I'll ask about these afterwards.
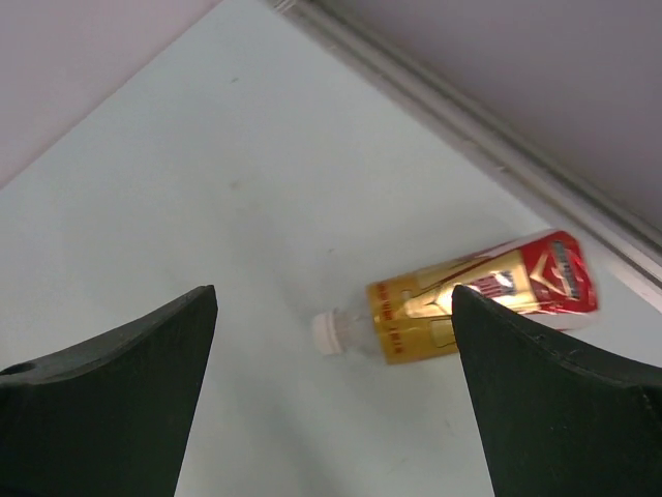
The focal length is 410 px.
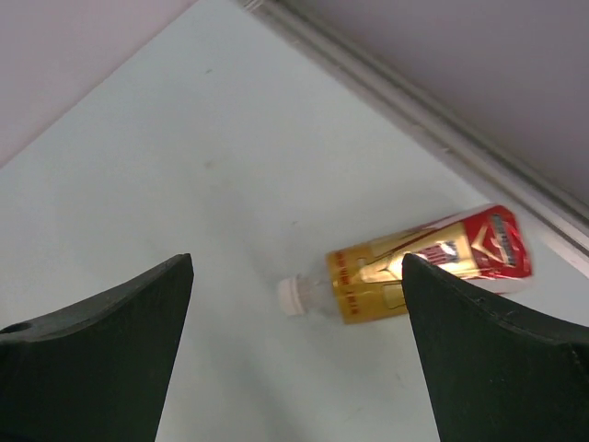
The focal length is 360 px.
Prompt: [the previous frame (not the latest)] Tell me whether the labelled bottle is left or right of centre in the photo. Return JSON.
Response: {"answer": "right"}

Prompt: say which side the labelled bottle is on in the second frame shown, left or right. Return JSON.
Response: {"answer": "right"}

